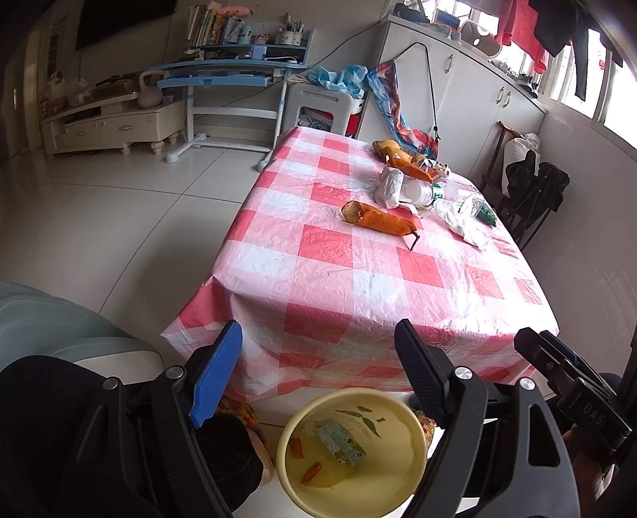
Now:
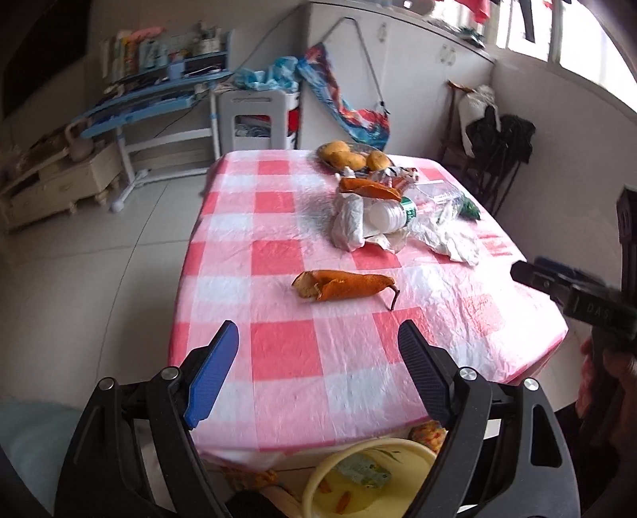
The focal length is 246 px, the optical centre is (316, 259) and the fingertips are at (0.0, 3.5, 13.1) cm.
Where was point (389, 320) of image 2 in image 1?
[408, 255]
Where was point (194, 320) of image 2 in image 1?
[260, 212]
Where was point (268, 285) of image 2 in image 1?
[322, 208]
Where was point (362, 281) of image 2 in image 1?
[393, 219]
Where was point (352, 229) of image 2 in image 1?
[391, 192]
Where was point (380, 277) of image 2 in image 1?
[406, 221]
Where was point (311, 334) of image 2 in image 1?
[349, 242]
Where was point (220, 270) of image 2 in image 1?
[286, 190]
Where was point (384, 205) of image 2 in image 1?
[419, 182]
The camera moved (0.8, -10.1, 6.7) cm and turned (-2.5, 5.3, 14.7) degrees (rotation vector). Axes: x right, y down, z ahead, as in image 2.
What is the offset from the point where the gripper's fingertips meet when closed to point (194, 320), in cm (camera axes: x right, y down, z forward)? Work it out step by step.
In image 1: (260, 212)
Lens distortion: too large to triangulate
Depth by eye ~ 19.9 cm
Right of the camera ~ -11.2 cm
Down from the camera ~ 5.6 cm
From the fingertips = (right, down, depth) - fingertips = (-11.2, 5.6, 19.9) - (0.0, 3.5, 13.1) = (-11.2, 2.1, 6.8) cm
Is that point where the fingertips would close? no
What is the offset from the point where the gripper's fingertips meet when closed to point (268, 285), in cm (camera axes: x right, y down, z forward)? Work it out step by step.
In image 1: (322, 208)
Lens distortion: small
With the camera's turn undone = (322, 208) rotated by (2.5, -5.3, -14.7) degrees = (285, 200)
Shift in y = 200 - 285 = -85 px
Pixels from centre = 200 - 259 = -59 px
Depth = (focal length * move down - pixels from centre * move ahead) / shift = (246 * (-10.1) - (-59) * 6.7) / (-85) = (-2484.6 - (-395.3)) / (-85) = -2089.3 / (-85) = 24.6 cm
Right of the camera = (x - centre x) * depth / focal length = (268 - 316) * 24.6 / 246 = -4.8 cm
Down from the camera = (y - centre y) * depth / focal length = (285 - 259) * 24.6 / 246 = 2.6 cm
From the fingertips = (right, down, depth) - fingertips = (-4.8, 2.6, 24.6) - (0.0, 3.5, 13.1) = (-4.8, -0.9, 11.5) cm
Is that point where the fingertips would close? no
